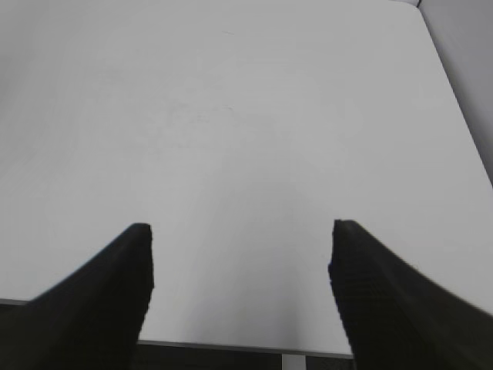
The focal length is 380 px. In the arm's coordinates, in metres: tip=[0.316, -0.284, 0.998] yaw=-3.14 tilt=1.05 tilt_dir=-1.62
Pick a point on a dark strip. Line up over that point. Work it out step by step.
Dark strip: at (232, 358)
Where the gripper would land: (215, 368)
Gap right in the image ≈ 0.016 m
Gap up in the image ≈ 0.010 m
Image right, in the arm's axes = (cos(yaw), sin(yaw)) = (cos(-3.14), sin(-3.14)) = (-1.000, -0.002)
Image up, in the arm's axes = (-sin(yaw), cos(yaw)) = (0.002, -1.000)
Move = gap right × image right + gap up × image up = 0.016 × (-1.000, -0.002) + 0.010 × (0.002, -1.000) = (-0.016, -0.010) m
Target = tip + move = (0.316, -0.284) + (-0.016, -0.010) = (0.300, -0.294) m
Distance to move = √((-0.016)² + (-0.010)²) = 0.019 m
Lined up before the move (within 0.02 m)? 0.019 < 0.02, so yes
